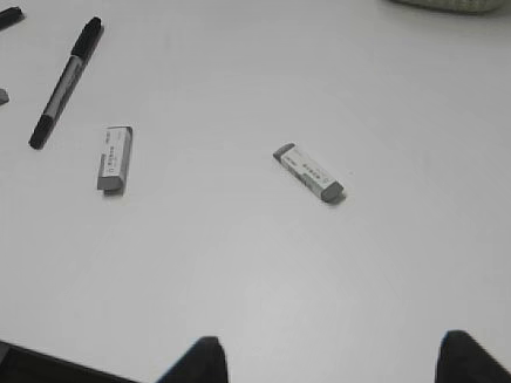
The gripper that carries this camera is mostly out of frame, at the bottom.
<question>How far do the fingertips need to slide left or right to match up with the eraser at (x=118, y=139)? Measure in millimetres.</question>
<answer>Probably 152 millimetres to the left.</answer>
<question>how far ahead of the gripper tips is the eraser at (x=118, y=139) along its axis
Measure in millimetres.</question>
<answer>It's 331 millimetres.</answer>
